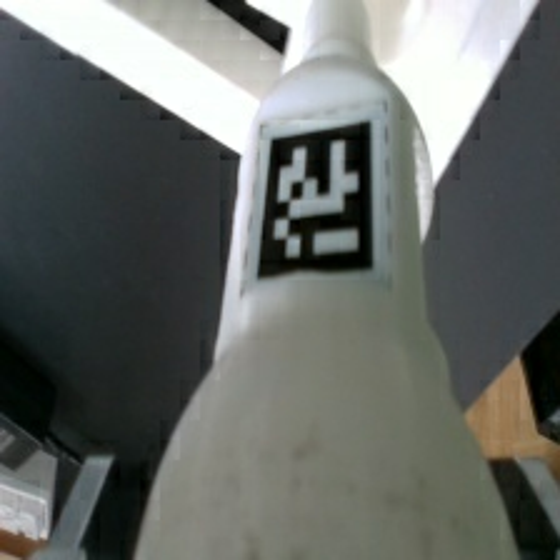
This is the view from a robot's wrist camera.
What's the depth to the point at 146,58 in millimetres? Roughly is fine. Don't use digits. one hundred seventy-seven millimetres
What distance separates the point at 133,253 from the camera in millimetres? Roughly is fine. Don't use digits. two hundred seventy-six millimetres
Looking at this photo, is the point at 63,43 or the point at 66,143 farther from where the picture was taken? the point at 66,143
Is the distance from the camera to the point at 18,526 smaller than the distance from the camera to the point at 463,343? nope
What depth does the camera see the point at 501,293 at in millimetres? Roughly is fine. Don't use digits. two hundred eighty-two millimetres
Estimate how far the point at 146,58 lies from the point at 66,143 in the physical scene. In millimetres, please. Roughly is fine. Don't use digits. ninety-two millimetres
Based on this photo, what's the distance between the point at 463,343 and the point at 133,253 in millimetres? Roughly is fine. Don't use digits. two hundred forty-nine millimetres
